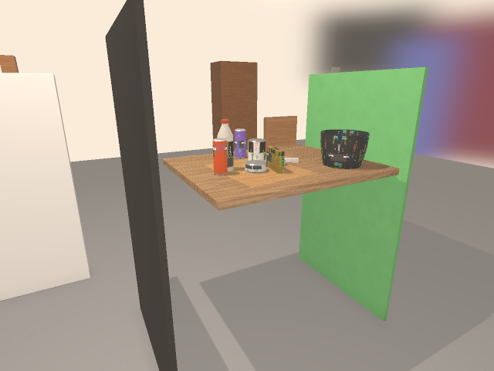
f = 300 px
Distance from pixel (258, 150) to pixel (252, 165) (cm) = 10.6
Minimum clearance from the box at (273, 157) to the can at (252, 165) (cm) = 2.5
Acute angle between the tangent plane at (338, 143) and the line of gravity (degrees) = 3
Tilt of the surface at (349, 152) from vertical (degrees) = 7
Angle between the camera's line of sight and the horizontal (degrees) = 18
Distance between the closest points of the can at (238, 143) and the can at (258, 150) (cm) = 10.2
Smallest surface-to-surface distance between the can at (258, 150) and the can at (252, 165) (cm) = 1.3
